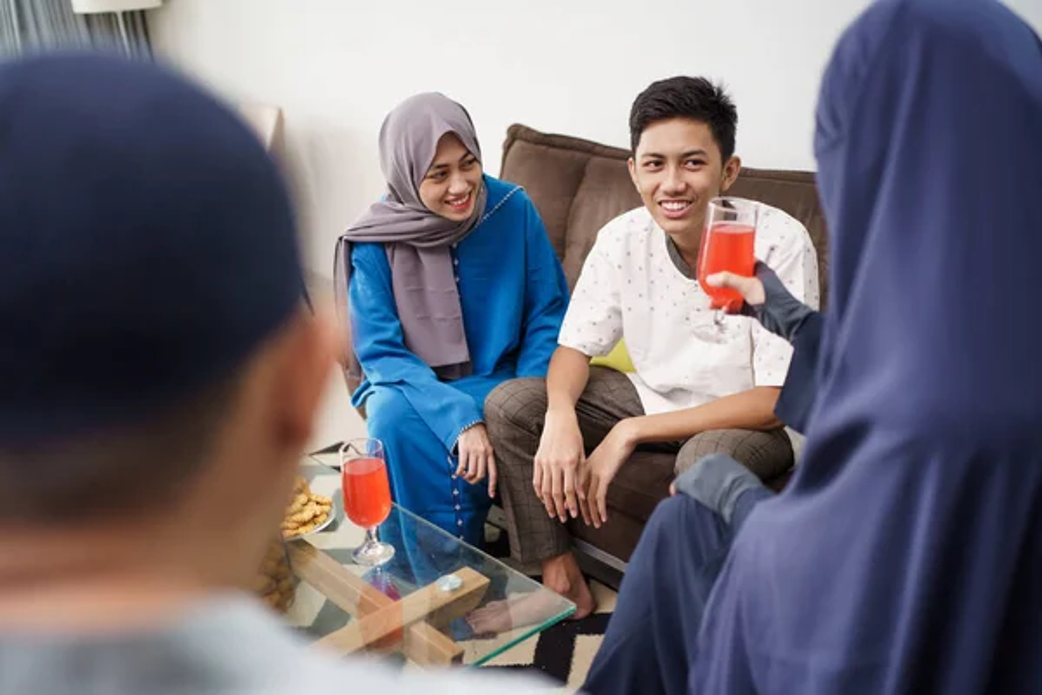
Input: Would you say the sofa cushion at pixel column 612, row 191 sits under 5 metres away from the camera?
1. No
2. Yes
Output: 2
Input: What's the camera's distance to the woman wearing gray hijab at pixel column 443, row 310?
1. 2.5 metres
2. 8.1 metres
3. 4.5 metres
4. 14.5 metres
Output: 1
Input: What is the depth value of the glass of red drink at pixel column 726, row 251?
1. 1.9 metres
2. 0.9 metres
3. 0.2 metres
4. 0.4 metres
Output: 1
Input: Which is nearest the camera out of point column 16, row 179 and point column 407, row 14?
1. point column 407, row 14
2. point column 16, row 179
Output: 2
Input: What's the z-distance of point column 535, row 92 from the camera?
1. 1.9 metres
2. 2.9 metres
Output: 2
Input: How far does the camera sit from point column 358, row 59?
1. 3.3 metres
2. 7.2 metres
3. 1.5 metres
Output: 1
